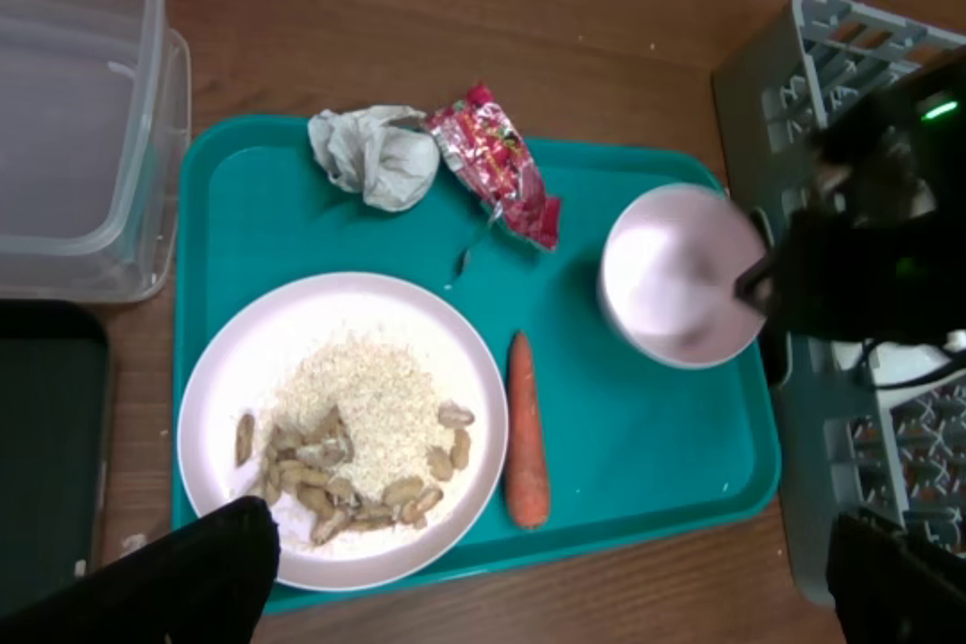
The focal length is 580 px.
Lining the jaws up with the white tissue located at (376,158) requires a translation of 110 millimeters left and 6 millimeters up.
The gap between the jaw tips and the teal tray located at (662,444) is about 360 millimeters.
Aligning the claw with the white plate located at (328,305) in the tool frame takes 142 millimeters left and 78 millimeters down.
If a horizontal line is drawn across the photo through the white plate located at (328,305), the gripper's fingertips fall below it.
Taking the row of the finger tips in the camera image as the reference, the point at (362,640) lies below it.
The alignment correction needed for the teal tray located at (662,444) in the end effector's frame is 82 millimeters right and 204 millimeters down.
